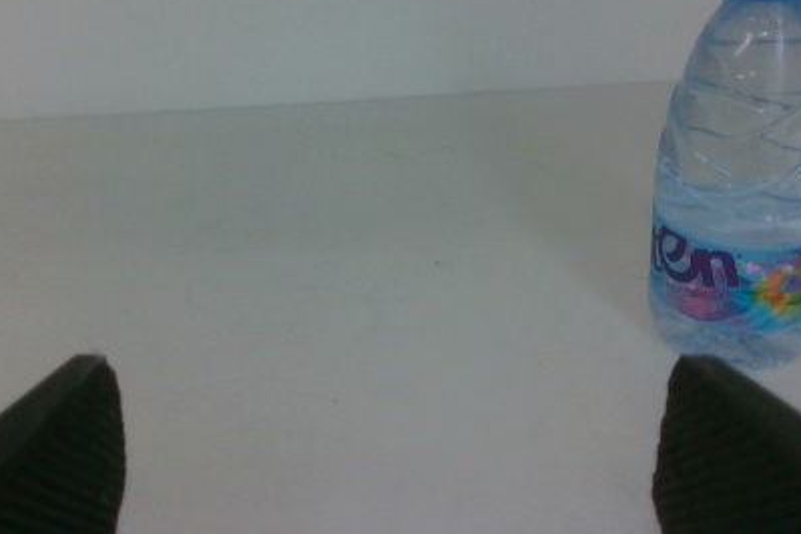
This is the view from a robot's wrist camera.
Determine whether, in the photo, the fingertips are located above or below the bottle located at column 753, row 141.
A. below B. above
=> A
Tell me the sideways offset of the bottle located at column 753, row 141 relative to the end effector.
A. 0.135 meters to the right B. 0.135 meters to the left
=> A
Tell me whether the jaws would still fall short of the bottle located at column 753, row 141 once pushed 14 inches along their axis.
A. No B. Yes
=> A
